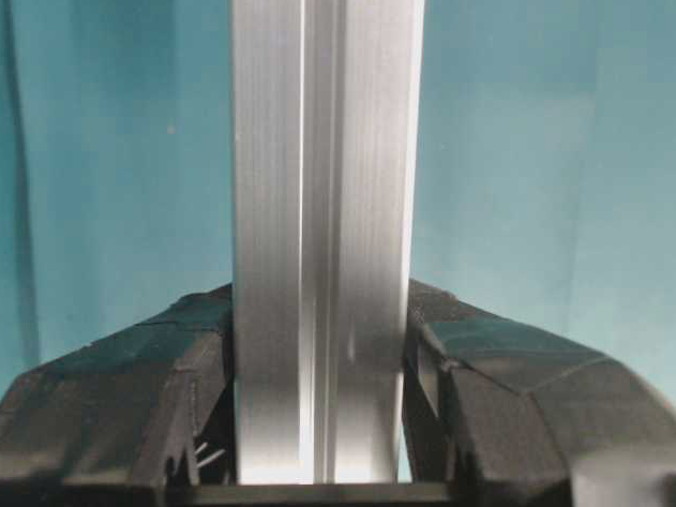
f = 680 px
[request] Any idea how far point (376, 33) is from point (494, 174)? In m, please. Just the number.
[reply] 0.316
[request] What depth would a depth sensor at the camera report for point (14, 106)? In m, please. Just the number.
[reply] 0.389
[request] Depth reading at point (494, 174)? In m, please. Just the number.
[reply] 0.410
